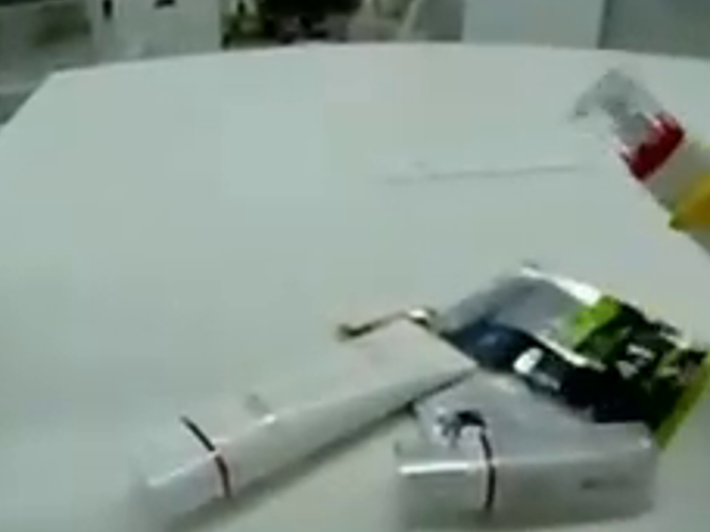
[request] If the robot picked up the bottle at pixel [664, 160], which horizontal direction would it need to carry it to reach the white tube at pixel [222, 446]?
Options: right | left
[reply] left
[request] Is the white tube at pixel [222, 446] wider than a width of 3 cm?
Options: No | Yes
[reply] Yes
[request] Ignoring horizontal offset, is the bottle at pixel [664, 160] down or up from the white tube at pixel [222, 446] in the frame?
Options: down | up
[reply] up
